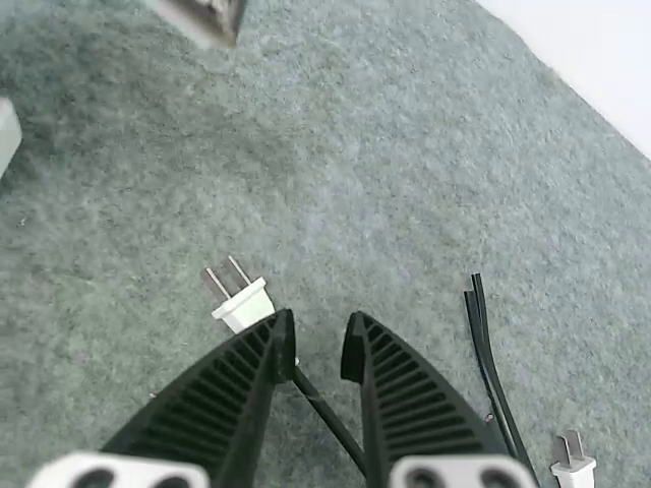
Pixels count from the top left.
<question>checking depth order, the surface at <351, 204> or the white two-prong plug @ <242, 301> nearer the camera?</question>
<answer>The white two-prong plug @ <242, 301></answer>
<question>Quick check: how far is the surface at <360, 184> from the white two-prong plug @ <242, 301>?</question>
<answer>10.1 cm</answer>
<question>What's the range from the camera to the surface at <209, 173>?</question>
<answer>21.1 cm</answer>
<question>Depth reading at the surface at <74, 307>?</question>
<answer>16.6 cm</answer>
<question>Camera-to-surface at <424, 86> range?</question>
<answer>31.4 cm</answer>
